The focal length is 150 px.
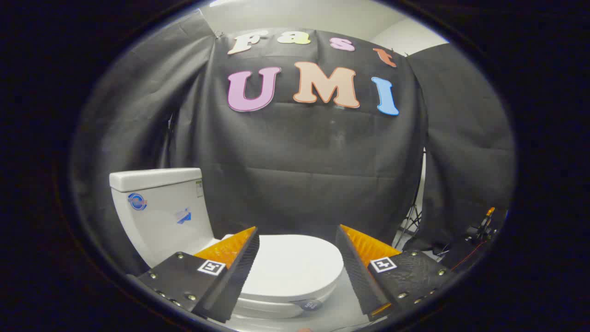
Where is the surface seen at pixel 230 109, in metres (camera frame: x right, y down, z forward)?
(-0.393, -0.413, 0.738)

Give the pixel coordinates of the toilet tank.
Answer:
(162,207)

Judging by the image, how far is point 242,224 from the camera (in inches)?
28.95

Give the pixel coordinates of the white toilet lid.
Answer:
(292, 264)

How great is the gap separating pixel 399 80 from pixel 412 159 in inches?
25.87

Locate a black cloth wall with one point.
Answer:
[299,174]

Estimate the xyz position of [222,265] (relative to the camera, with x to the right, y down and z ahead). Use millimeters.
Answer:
(-45, 63, 64)

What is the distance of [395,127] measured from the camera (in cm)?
71.0

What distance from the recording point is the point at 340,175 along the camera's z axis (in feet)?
2.372

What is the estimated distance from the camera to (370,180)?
2.353 ft

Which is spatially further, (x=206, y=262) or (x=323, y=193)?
(x=323, y=193)

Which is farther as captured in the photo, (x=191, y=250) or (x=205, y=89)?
(x=205, y=89)

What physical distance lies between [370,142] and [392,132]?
0.168 metres

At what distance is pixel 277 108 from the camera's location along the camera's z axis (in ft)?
2.407

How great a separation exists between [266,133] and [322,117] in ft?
0.999

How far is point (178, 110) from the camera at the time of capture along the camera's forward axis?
58.8cm

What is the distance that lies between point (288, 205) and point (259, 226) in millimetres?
210

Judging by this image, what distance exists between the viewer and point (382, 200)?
720 mm

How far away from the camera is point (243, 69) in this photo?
71.6 cm

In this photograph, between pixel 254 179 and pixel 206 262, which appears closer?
pixel 206 262
